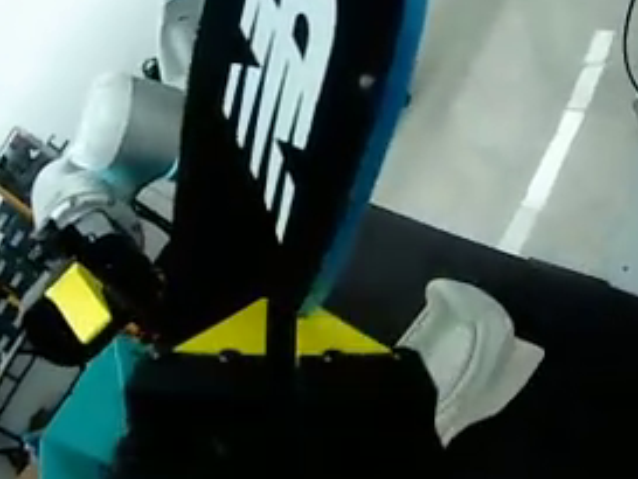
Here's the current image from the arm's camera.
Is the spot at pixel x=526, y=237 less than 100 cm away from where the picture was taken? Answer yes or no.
no
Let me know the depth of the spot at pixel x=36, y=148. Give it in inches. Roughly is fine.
~99 in
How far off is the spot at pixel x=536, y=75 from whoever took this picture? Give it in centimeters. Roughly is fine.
~170 cm
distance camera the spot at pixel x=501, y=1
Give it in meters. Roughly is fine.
~2.11 m
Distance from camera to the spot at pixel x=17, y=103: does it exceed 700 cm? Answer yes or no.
no
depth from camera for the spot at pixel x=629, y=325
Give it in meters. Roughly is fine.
~0.35 m
